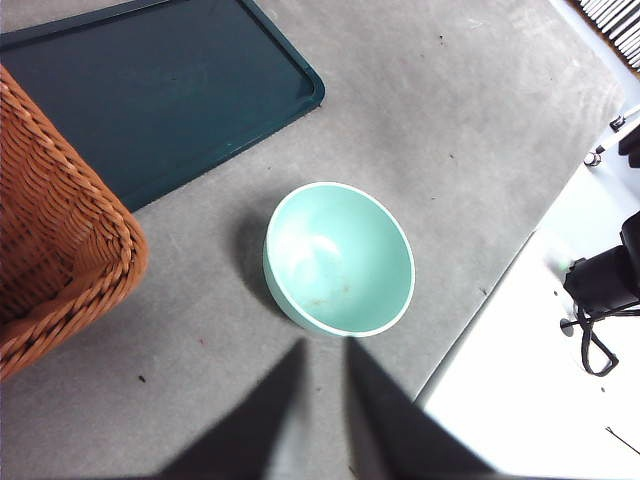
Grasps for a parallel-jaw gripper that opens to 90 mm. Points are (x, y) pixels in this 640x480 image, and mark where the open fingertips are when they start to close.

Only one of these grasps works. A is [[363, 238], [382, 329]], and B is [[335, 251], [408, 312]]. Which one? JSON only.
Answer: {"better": "B", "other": "finger_hits_object"}

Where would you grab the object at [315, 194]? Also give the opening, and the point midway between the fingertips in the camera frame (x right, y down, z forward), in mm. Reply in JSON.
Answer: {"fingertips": [[268, 181], [311, 240]], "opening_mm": 57, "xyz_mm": [-29, -24, 352]}

